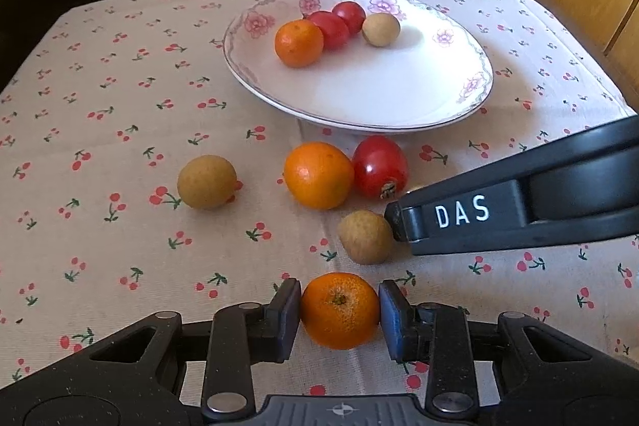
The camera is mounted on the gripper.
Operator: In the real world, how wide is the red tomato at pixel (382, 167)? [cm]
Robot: Looks like 2.8 centimetres.
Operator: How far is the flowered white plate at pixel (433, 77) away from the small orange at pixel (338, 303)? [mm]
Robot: Around 198 millimetres.
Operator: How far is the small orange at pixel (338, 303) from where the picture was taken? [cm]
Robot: It's about 14.0 centimetres away.
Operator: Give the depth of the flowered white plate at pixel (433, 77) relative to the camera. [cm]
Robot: Looks like 27.1 centimetres.
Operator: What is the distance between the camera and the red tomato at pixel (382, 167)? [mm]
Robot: Roughly 194 millimetres.
